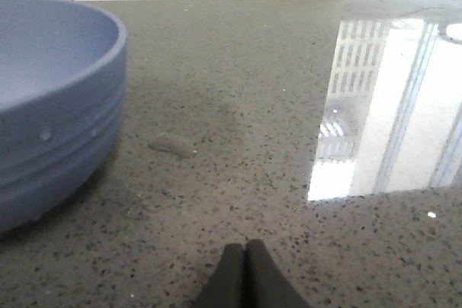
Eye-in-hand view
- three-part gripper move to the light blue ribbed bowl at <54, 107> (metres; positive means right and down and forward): (-0.066, -0.045, +0.029)
